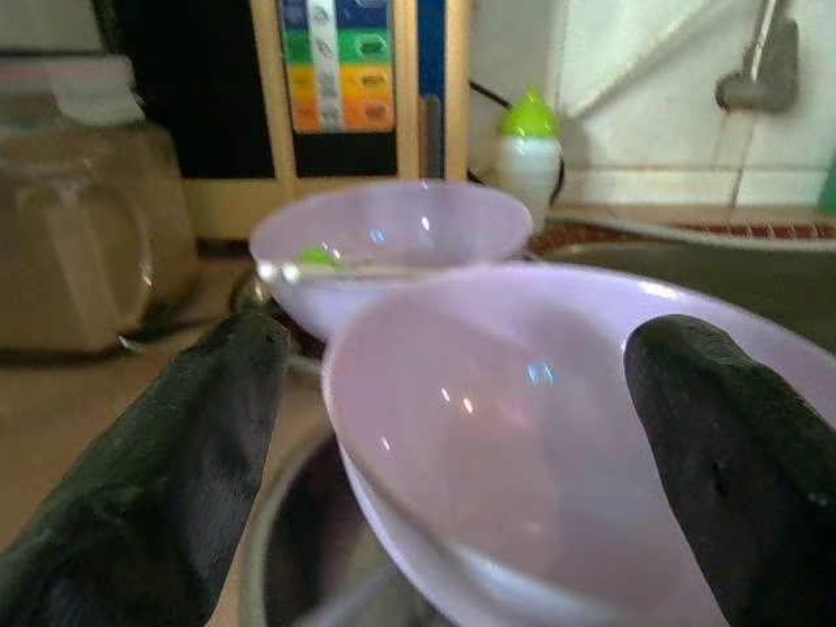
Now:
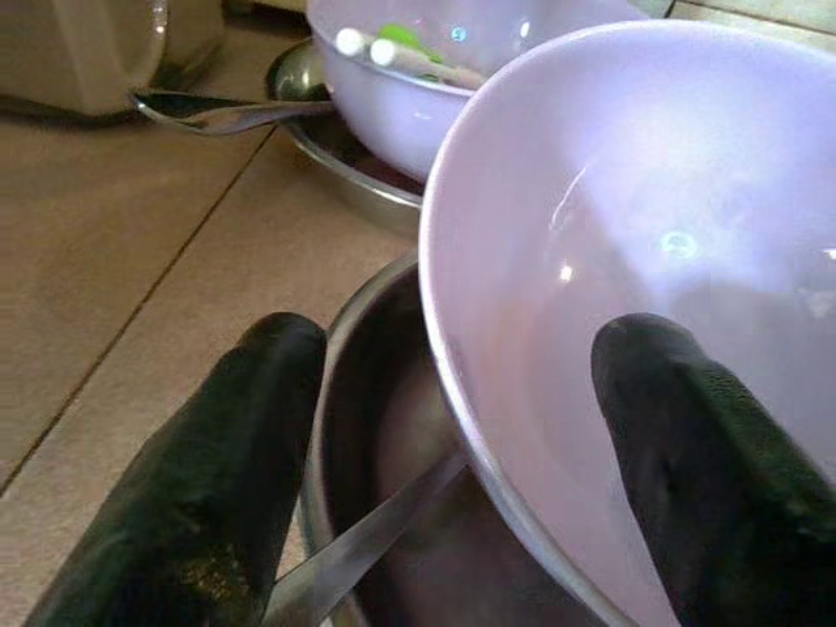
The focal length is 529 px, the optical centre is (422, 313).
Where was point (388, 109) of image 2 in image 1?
[316, 307]
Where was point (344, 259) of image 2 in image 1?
[301, 428]
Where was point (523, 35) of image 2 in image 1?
[427, 230]
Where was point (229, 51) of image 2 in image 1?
[205, 280]
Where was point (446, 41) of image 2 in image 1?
[368, 243]
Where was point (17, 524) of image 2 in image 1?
out of view
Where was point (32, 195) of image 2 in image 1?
[46, 422]
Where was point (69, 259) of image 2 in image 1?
[76, 468]
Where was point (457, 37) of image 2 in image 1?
[377, 239]
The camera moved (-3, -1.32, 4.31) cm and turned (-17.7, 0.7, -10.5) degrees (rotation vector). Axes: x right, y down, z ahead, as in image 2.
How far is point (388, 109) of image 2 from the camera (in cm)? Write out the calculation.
Match in image 1: (316, 307)
Lens distortion: small
Corrected for the turn = (316, 307) rotated by (17.7, -0.7, 10.5) degrees = (321, 117)
Parallax in x = 321 - 388 = -67 px
Pixels from centre = 321 - 422 = -101 px
Depth = (focal length · move right - pixels from centre · move ahead) / parallax = (529 · (-3) - (-101) · 4.31) / (-67) = (-1587 - (-435.31)) / (-67) = -1151.69 / (-67) = 17.2 cm
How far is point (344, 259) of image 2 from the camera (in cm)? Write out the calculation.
Match in image 1: (301, 428)
Lens distortion: small
Corrected for the turn = (301, 428) rotated by (17.7, -0.7, 10.5) degrees = (292, 239)
Parallax in x = 292 - 344 = -52 px
Pixels from centre = 292 - 422 = -130 px
Depth = (focal length · move right - pixels from centre · move ahead) / parallax = (529 · (-3) - (-130) · 4.31) / (-52) = (-1587 - (-560.3)) / (-52) = -1026.7 / (-52) = 19.7 cm
